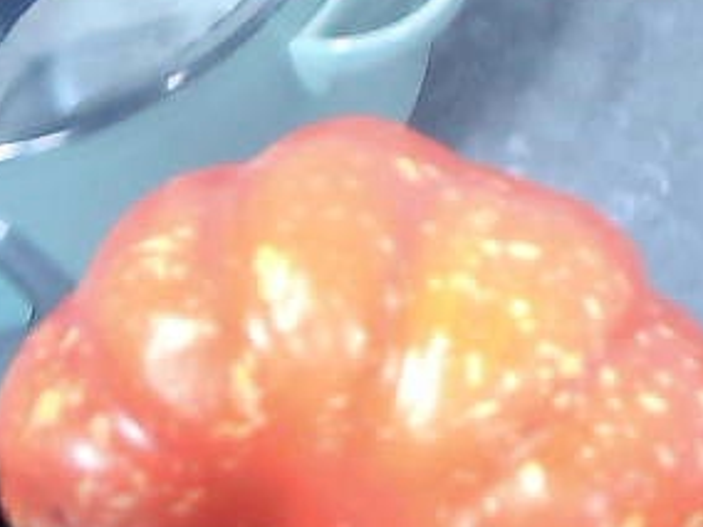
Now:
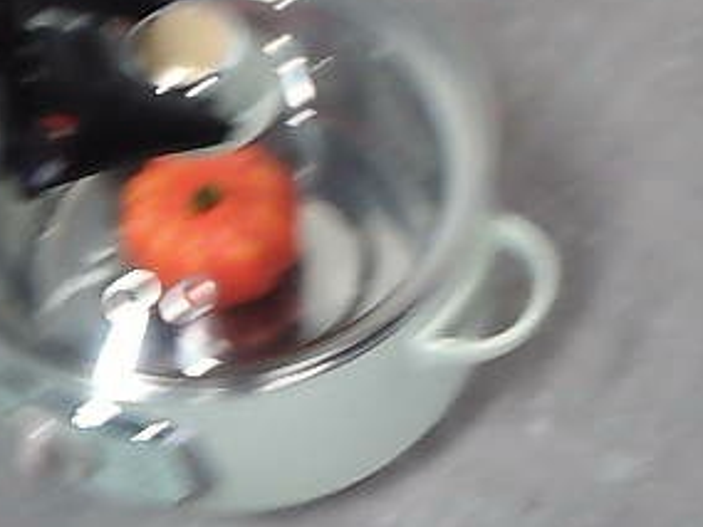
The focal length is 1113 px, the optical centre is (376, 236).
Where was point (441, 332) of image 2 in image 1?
[333, 30]
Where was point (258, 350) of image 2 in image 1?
hidden
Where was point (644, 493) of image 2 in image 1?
[657, 233]
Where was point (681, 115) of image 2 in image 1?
out of view
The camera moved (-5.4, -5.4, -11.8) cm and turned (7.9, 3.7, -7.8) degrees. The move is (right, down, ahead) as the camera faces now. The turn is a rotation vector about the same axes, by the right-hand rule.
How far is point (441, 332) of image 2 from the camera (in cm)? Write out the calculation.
In image 1: (333, 30)
Lens distortion: small
With the camera's turn undone = (333, 30) rotated by (-7.9, -3.7, 7.8) degrees = (280, 176)
Disparity in x = 280 - 441 = -161 px
Pixels from centre = 280 - 376 = -96 px
Depth = (focal length × move right - pixels from centre × move ahead) / disparity = (1113 × (-5.4) - (-96) × (-11.8)) / (-161) = (-6010.2 - 1132.8) / (-161) = -7143 / (-161) = 44.4 cm
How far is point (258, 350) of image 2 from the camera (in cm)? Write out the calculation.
In image 1: hidden, so can't triangulate
Depth by eye ≈ 52.2 cm
